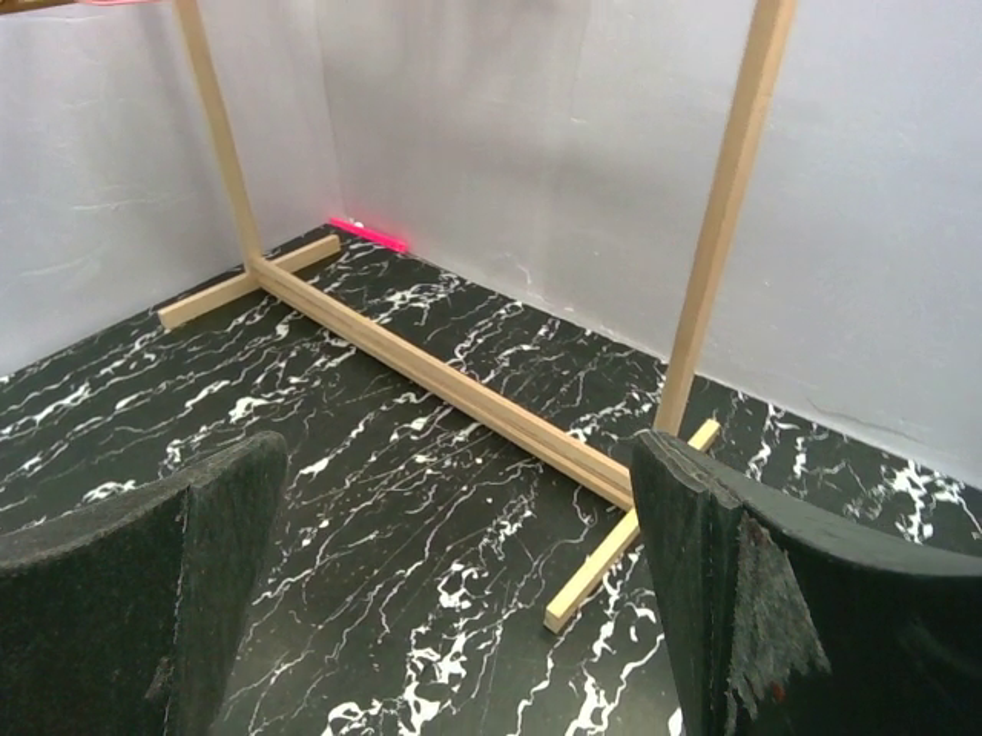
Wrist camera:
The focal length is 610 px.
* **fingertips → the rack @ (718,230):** 10.1in
